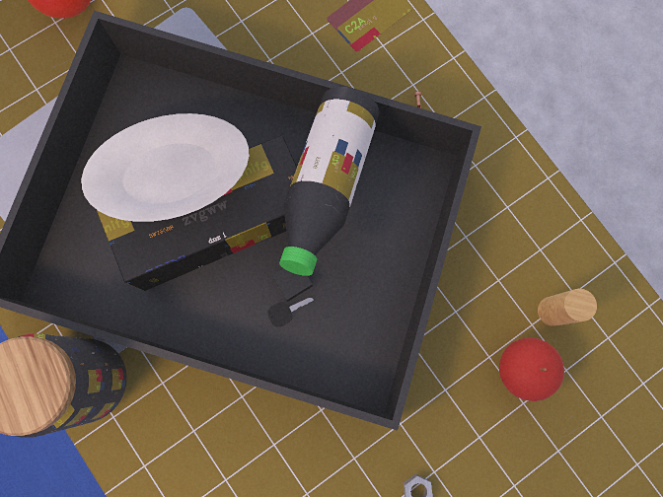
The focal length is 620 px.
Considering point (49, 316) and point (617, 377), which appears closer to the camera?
point (49, 316)

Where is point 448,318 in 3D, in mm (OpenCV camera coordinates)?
(122, 73, 643)

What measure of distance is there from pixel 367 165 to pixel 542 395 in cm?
29.4

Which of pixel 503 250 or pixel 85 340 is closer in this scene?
pixel 85 340

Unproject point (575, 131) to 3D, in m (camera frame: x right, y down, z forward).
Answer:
(0.630, -0.301, 1.585)

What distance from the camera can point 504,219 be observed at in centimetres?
66.4

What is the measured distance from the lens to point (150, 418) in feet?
2.029

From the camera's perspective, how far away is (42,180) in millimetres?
605

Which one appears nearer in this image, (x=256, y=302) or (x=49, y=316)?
(x=49, y=316)

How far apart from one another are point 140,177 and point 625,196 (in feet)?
4.412

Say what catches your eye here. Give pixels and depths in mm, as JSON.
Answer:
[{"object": "cylinder", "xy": [567, 308], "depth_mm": 576}, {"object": "bottle", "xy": [327, 175], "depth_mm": 536}, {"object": "box", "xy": [209, 226], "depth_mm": 581}, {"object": "plate", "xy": [165, 167], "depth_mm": 587}]

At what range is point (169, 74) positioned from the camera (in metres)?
0.682

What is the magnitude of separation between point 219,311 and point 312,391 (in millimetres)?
126

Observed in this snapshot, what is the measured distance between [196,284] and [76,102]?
8.59 inches

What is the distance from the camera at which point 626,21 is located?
164.6 cm

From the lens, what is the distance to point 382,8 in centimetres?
70.5

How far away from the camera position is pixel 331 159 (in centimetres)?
54.3

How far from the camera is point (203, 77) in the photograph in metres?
0.678
